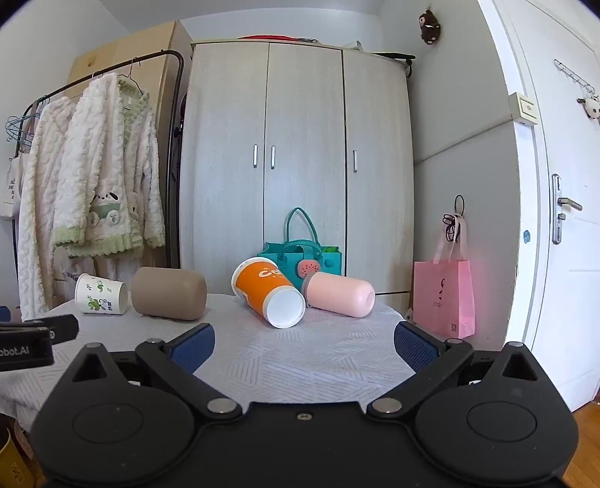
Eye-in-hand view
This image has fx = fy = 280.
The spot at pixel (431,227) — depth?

112.0 centimeters.

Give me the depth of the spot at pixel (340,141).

112.9 centimeters.

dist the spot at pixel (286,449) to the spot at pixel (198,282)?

36.5 centimeters.

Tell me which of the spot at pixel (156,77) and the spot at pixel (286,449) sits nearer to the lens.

The spot at pixel (286,449).

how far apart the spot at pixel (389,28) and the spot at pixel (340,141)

115.9 centimeters.

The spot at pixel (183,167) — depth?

102.4 centimeters.

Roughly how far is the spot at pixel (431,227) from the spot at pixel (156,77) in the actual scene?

148.6 centimeters.

